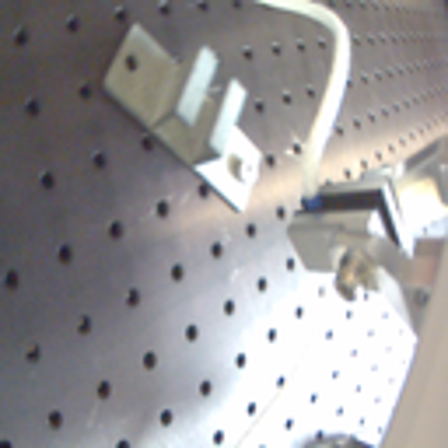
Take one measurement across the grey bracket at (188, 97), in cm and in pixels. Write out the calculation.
Actual size ≈ 8.5 cm
Edges: (125, 40), (257, 161)
Apparent size = √((257 - 125)² + (161 - 40)²) = 179 px
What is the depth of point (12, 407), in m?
0.13
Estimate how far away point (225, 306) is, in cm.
20.2
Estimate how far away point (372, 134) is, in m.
0.28
